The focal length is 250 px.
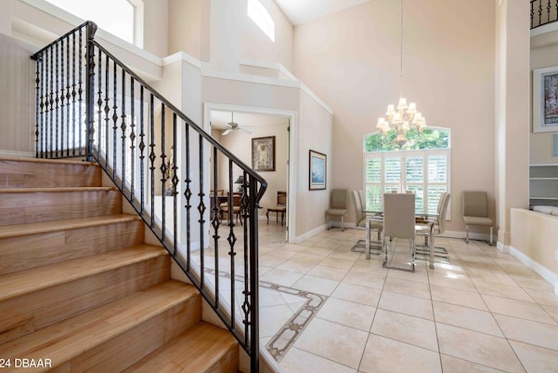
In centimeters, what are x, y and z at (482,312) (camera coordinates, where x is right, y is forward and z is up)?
(188, 239, -116)

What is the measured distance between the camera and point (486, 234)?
526 cm

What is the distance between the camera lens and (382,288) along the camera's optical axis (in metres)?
2.87

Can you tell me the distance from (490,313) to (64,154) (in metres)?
4.37

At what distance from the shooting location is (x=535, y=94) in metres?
5.29

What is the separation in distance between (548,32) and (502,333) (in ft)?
19.2

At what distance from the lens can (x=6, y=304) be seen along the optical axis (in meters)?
0.97

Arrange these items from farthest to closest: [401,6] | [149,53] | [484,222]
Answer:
[401,6], [484,222], [149,53]

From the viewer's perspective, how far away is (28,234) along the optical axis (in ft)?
4.01

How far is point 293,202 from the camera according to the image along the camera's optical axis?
487 centimetres

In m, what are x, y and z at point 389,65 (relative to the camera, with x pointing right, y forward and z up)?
(2.70, 6.17, 2.96)

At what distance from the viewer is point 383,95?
20.4 ft

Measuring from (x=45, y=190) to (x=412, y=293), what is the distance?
132 inches

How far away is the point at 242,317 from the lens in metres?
1.99

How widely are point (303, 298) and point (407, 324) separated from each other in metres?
0.95

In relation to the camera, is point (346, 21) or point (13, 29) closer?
point (13, 29)

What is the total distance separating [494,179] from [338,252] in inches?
146

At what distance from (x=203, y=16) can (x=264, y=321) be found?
4994mm

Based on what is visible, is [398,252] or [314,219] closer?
[398,252]

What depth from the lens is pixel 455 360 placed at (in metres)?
1.75

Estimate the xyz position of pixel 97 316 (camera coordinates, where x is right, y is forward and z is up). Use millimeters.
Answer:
(-868, 1189, -617)

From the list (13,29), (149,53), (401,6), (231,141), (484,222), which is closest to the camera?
(13,29)

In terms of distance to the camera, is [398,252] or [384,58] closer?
[398,252]
